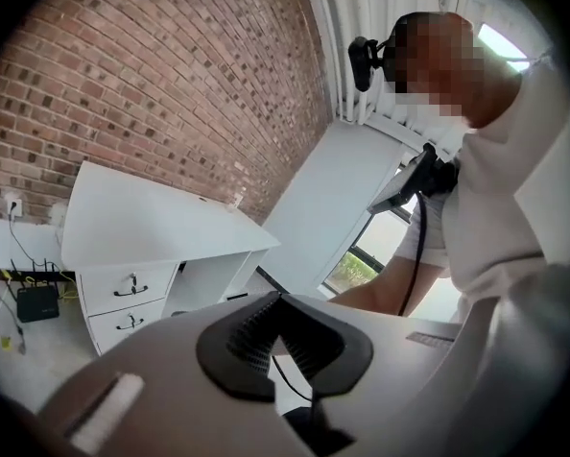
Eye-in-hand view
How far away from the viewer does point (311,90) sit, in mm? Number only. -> 1178
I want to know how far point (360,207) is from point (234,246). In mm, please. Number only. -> 1727
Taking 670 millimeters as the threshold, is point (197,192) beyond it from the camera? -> Yes.
